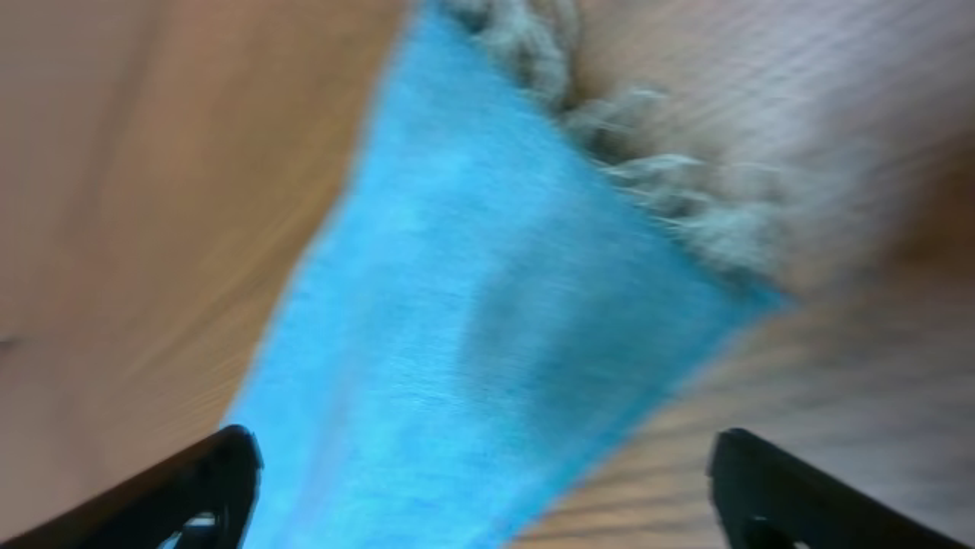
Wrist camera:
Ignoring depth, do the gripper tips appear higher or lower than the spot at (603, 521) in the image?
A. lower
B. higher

B

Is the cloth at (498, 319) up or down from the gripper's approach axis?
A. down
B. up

A

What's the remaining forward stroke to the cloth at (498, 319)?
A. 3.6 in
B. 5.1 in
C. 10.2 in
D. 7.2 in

A

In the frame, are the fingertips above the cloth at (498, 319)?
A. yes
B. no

B

